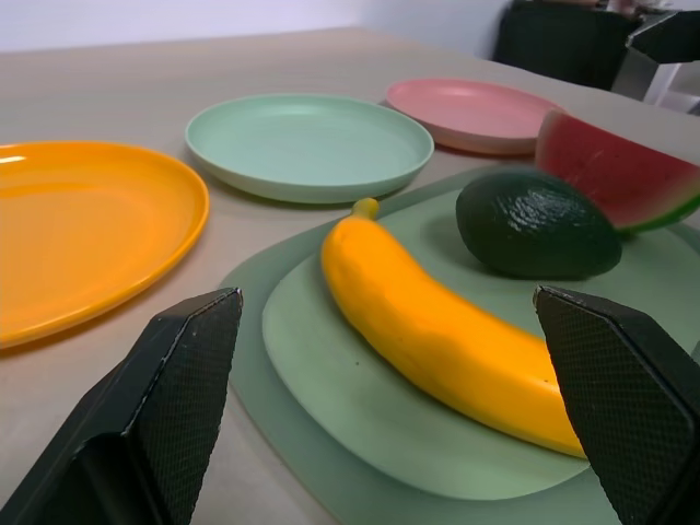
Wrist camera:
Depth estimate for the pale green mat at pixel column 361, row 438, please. It's 15 cm away.
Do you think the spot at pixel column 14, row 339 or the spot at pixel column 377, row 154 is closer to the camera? Looks like the spot at pixel column 14, row 339.
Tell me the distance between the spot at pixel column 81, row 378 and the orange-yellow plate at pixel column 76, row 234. About 11 cm apart.
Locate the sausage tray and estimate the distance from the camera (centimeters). I don't see the sausage tray anywhere in the frame.
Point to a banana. column 438, row 338
